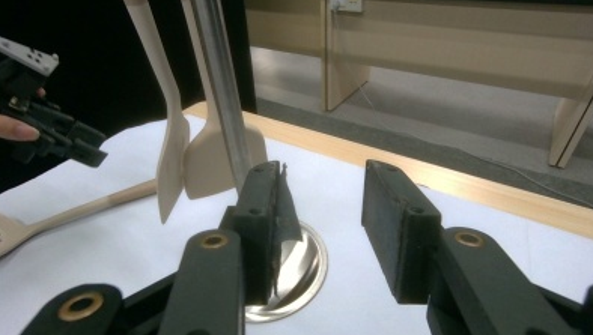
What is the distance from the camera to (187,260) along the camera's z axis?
2.46 inches

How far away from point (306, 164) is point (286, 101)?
5.390 feet

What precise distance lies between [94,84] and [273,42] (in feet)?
3.571

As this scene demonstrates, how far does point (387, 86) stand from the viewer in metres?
2.189

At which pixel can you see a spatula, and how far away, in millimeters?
(173, 156), 273 millimeters

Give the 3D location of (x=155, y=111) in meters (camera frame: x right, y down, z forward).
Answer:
(-0.564, -0.224, 1.299)

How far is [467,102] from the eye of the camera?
1946 mm

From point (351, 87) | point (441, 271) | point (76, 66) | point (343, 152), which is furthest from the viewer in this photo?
point (351, 87)

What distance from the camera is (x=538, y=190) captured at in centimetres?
134.7

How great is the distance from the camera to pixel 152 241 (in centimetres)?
40.9

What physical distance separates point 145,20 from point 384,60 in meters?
1.580

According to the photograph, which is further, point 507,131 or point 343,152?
point 507,131

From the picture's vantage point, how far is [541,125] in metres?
1.720

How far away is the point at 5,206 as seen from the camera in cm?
47.6

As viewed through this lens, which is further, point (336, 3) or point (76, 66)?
point (336, 3)

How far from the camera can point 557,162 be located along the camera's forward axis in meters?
1.439

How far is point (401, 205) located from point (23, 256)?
0.499 m

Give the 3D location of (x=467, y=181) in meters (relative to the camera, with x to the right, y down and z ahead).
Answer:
(0.254, 0.020, 0.487)
